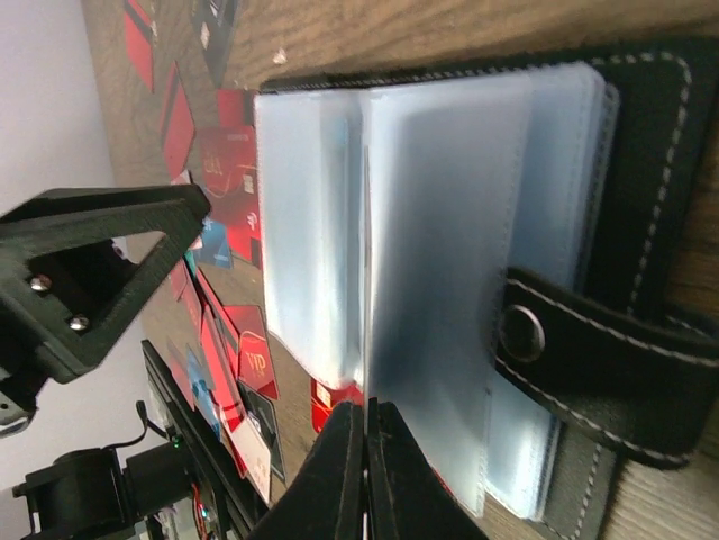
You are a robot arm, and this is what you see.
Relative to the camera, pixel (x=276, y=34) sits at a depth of 168 millimeters.
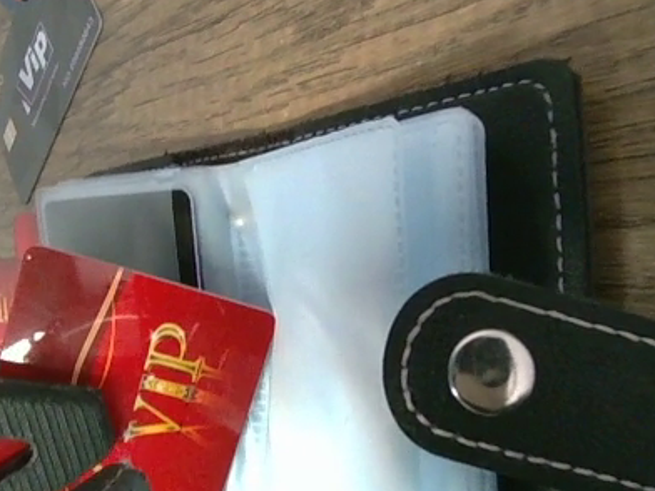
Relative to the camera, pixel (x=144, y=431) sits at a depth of 143 millimeters.
